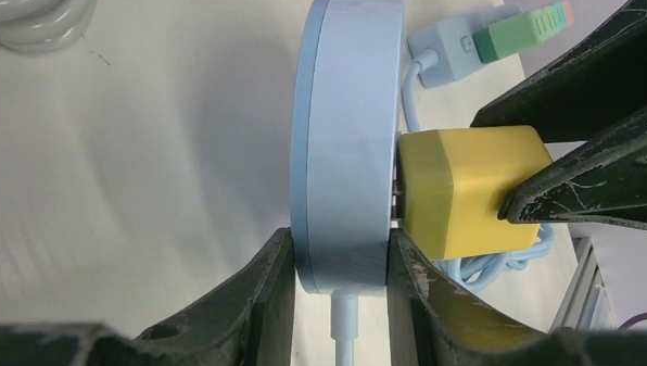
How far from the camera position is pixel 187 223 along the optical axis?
0.180 m

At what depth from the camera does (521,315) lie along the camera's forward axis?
1.321 ft

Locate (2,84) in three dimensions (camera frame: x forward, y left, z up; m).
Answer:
(0.143, 0.095, 0.029)

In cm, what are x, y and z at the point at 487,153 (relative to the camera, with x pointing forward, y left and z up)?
(13.7, -4.9, 0.9)

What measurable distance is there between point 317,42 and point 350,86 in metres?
0.015

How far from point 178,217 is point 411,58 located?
0.223 meters

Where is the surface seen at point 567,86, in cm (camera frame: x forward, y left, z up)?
(14.1, -7.6, 3.0)

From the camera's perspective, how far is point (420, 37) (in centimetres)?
32.7

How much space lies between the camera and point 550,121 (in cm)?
15.1

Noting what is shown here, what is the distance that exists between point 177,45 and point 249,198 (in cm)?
6.9

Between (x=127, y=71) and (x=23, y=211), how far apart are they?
6.1cm

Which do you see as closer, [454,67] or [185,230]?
[185,230]

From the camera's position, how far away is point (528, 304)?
0.416m

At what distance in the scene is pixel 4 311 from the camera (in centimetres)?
13.4

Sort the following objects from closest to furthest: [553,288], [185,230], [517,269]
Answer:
1. [185,230]
2. [517,269]
3. [553,288]

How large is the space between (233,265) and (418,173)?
0.092 m

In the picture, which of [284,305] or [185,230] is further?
[185,230]

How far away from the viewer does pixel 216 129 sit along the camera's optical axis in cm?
19.8

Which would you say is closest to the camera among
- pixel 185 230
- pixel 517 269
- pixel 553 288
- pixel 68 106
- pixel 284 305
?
pixel 284 305

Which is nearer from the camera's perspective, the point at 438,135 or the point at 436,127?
the point at 438,135

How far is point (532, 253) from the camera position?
364 millimetres

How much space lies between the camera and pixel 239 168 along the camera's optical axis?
203mm

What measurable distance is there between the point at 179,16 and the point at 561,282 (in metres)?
0.480
